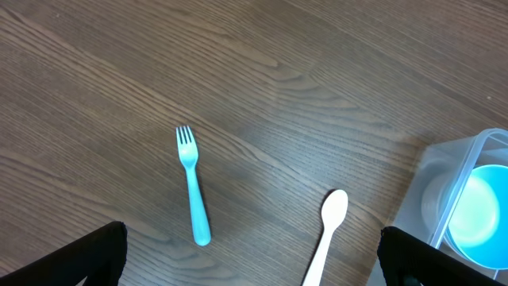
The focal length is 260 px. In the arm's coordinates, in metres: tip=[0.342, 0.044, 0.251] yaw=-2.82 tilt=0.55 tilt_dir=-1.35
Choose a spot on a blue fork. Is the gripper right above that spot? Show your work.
Blue fork: pixel (186, 142)
Going straight down, the gripper lands at: (241, 185)
Error right in the image ≈ -0.075 m
Error up in the image ≈ 0.057 m
Image right, in the arm's axes = (cos(yaw), sin(yaw)) = (cos(-2.82), sin(-2.82)) = (-0.949, -0.316)
Image up, in the arm's axes = (-sin(yaw), cos(yaw)) = (0.316, -0.949)
Move = error right · image right + error up · image up = -0.075 · (-0.949, -0.316) + 0.057 · (0.316, -0.949) = (0.089, -0.030) m
Target = tip + move = (0.342, 0.044) + (0.089, -0.030) = (0.431, 0.014) m
Distance to move = √(0.089² + (-0.030)²) = 0.094 m
Lined up (within 0.02 m)? 0.094 ≥ 0.02, so no
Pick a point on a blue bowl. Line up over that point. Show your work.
Blue bowl: pixel (477, 231)
Going straight down, the gripper lands at: (241, 185)
Error right in the image ≈ 0.312 m
Error up in the image ≈ -0.057 m
Image right, in the arm's axes = (cos(yaw), sin(yaw)) = (cos(-2.82), sin(-2.82)) = (-0.949, -0.316)
Image up, in the arm's axes = (-sin(yaw), cos(yaw)) = (0.316, -0.949)
Move = error right · image right + error up · image up = 0.312 · (-0.949, -0.316) + (-0.057) · (0.316, -0.949) = (-0.314, -0.044) m
Target = tip + move = (0.342, 0.044) + (-0.314, -0.044) = (0.028, 0.000) m
Distance to move = √((-0.314)² + (-0.044)²) = 0.317 m
Lined up to begin with (within 0.02 m)? 0.317 ≥ 0.02, so no
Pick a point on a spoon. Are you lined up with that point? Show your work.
Spoon: pixel (334, 209)
Going straight down, the gripper lands at: (241, 185)
Error right in the image ≈ 0.125 m
Error up in the image ≈ -0.030 m
Image right, in the arm's axes = (cos(yaw), sin(yaw)) = (cos(-2.82), sin(-2.82)) = (-0.949, -0.316)
Image up, in the arm's axes = (-sin(yaw), cos(yaw)) = (0.316, -0.949)
Move = error right · image right + error up · image up = 0.125 · (-0.949, -0.316) + (-0.030) · (0.316, -0.949) = (-0.128, -0.011) m
Target = tip + move = (0.342, 0.044) + (-0.128, -0.011) = (0.214, 0.033) m
Distance to move = √((-0.128)² + (-0.011)²) = 0.128 m
Lined up (within 0.02 m)? 0.128 ≥ 0.02, so no
